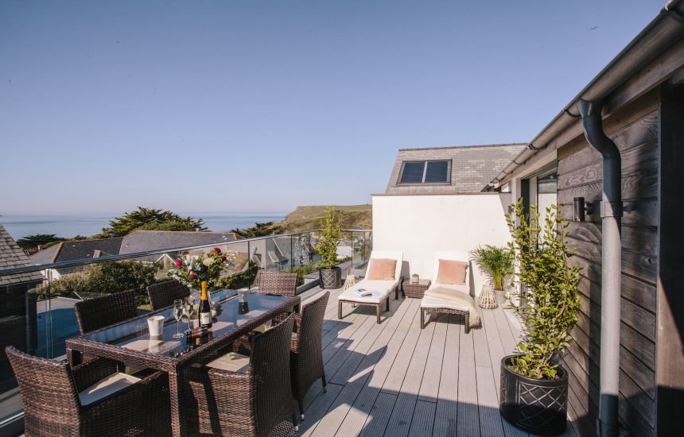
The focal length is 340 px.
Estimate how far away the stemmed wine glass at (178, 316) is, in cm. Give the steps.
Edges: (177, 299), (179, 337)
Real span ~ 29.0 cm
Span in the image = sqrt((179 - 177)**2 + (337 - 299)**2) = 38 px
Depth = focal length * real span / span in the image = 340 * 29.0 / 38 = 259.5 cm
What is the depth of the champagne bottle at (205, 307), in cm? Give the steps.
Edges: (204, 281), (206, 328)
Real span ~ 39.0 cm
Span in the image = sqrt((206 - 204)**2 + (328 - 281)**2) = 47 px
Depth = focal length * real span / span in the image = 340 * 39.0 / 47 = 282.1 cm
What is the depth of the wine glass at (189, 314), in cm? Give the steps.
Edges: (188, 296), (190, 329)
Real span ~ 25.0 cm
Span in the image = sqrt((190 - 188)**2 + (329 - 296)**2) = 33 px
Depth = focal length * real span / span in the image = 340 * 25.0 / 33 = 257.6 cm
